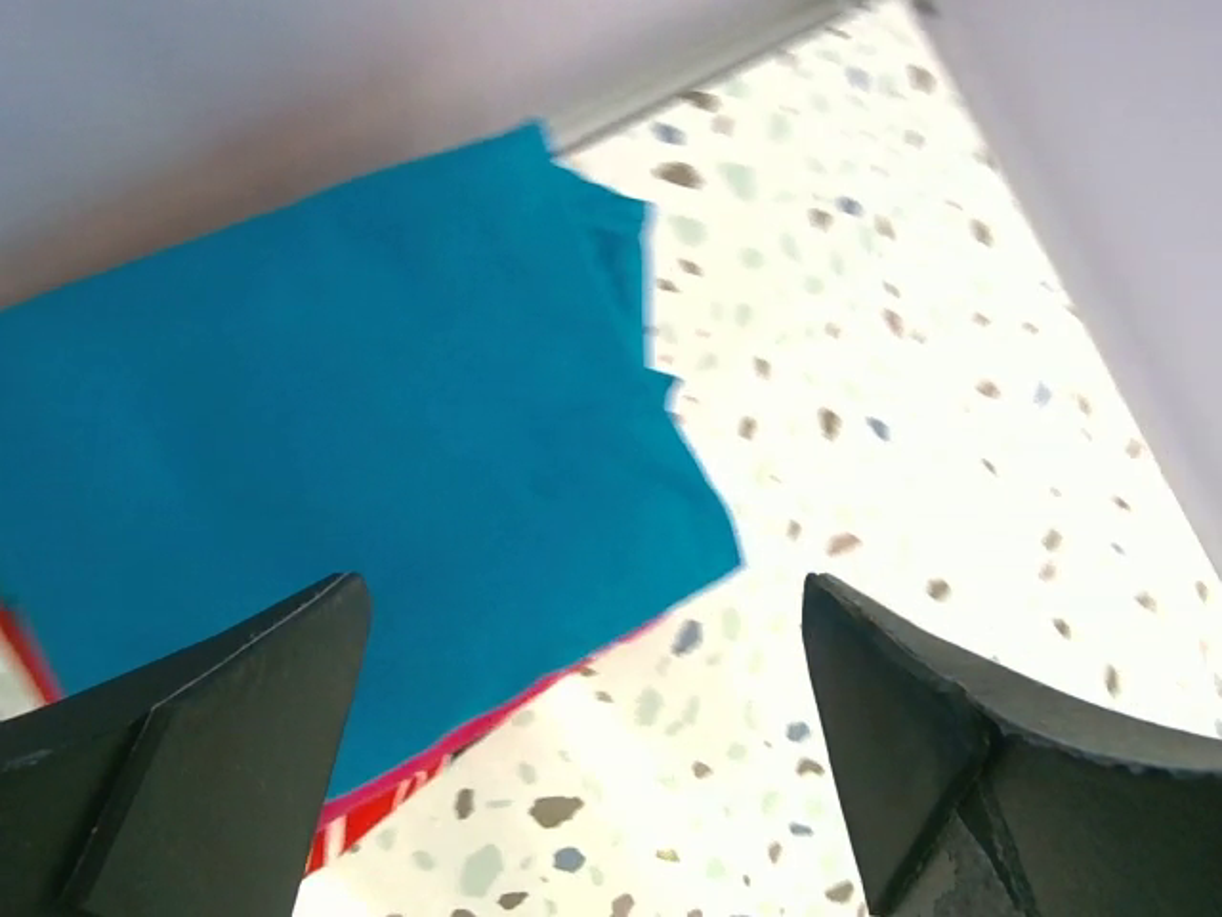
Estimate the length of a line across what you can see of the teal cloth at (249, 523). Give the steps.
Physical span ≈ 22.1 cm
Endpoints: (21, 607), (657, 373)
Apparent span = √((657 - 21)² + (607 - 373)²) = 678 px
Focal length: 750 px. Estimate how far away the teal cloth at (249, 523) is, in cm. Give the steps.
Distance = focal length × physical span / apparent span = 750 × 22.1 / 678 = 24.4 cm
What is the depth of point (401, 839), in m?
0.335
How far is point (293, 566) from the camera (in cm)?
24.4
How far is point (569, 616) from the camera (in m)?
0.279
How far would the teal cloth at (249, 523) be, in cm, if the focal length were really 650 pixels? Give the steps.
Distance = focal length × physical span / apparent span = 650 × 22.1 / 678 = 21.2 cm
